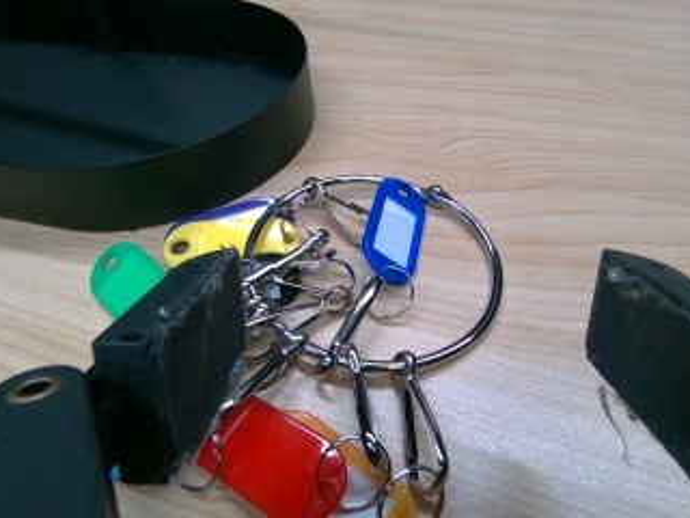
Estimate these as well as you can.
How far does the camera sit from point (85,320), in cm? Just the number.
16.0
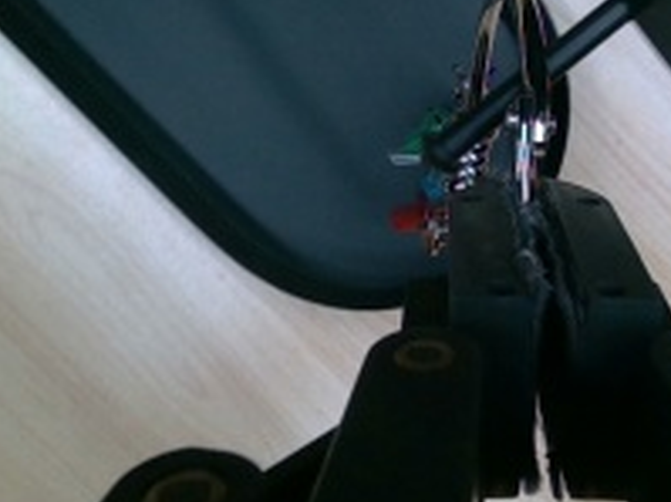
How far does the camera sit from point (372,149), in cm? Just the number.
30.2
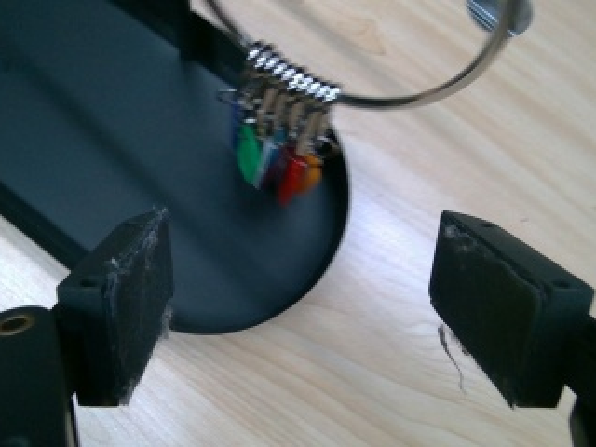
How far does the camera sit from point (561,289), in cm? Just the number.
6.8
